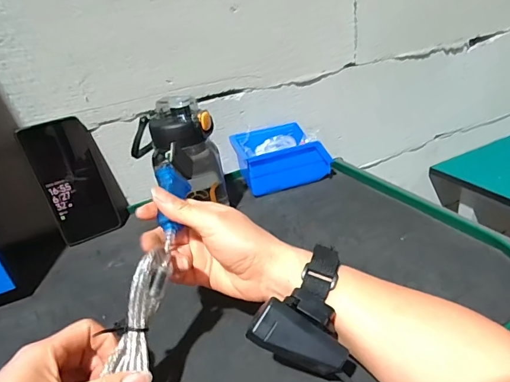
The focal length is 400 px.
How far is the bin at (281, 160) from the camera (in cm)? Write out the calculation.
Endpoints: (239, 171), (326, 149)
Physical span ≈ 14.3 cm
Apparent span = √((326 − 239)² + (171 − 149)²) = 90 px
Distance = focal length × physical span ÷ apparent span = 400 × 14.3 ÷ 90 = 63.6 cm
